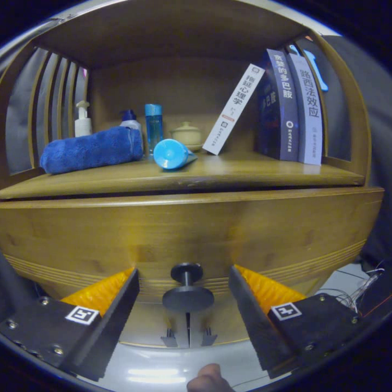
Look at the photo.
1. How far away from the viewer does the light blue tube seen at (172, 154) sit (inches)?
roughly 6.4 in
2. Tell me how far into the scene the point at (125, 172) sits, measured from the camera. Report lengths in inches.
roughly 7.1 in
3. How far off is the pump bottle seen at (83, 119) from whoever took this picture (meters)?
roughly 0.333 m
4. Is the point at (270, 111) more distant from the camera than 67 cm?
no
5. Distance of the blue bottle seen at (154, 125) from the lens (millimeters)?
roughly 376 mm
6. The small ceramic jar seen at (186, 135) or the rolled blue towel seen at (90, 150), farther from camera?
the small ceramic jar
